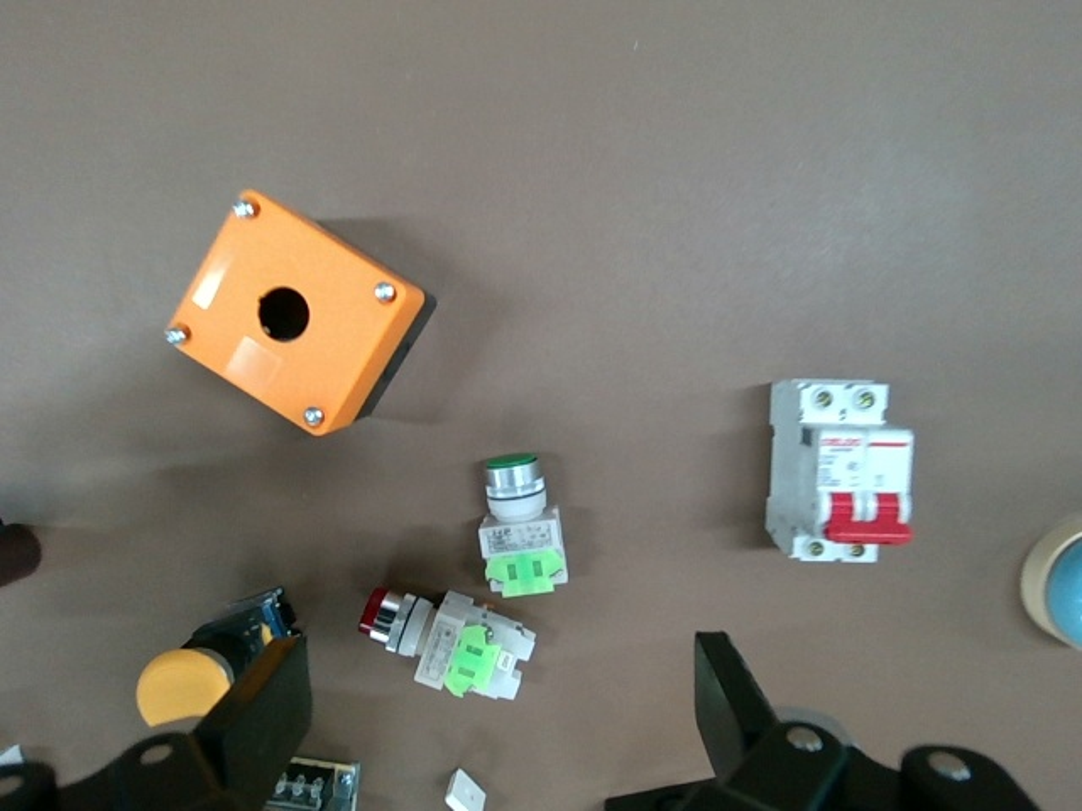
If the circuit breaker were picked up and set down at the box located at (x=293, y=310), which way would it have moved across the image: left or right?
Left.
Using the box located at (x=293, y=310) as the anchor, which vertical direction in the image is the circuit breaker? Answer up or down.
Down.
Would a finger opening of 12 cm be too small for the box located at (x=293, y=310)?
No.
